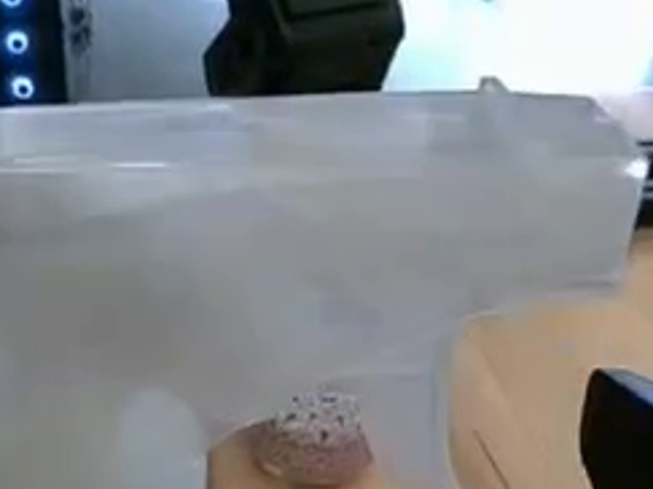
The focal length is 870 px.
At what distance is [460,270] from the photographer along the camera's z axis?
0.247 ft

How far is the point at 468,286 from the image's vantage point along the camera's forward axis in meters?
0.076

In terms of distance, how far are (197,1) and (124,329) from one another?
3.193 metres

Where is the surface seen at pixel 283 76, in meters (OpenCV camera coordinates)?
(-0.022, -0.082, 0.429)

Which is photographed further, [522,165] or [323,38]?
[323,38]

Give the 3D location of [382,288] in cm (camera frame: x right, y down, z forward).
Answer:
(0.4, 0.4, 7.5)

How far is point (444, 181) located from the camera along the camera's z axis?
0.234 ft

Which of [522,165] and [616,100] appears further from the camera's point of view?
[616,100]

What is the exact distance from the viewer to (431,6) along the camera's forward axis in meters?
3.025

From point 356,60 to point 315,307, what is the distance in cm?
38.3

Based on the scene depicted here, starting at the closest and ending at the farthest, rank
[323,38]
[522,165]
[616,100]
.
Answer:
[522,165]
[323,38]
[616,100]

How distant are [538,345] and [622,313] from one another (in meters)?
0.058

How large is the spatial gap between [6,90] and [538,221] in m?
2.285

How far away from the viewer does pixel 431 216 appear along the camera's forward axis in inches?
2.85

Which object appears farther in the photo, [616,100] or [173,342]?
[616,100]

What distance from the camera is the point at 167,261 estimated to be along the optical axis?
6.9cm

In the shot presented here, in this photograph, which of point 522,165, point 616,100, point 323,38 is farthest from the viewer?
point 616,100

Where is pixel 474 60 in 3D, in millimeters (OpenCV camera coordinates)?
(423, -541, 2673)

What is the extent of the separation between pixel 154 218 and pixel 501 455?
345 mm

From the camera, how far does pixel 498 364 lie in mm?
436

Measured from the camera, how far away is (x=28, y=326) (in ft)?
0.228

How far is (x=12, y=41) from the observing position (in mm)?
2108
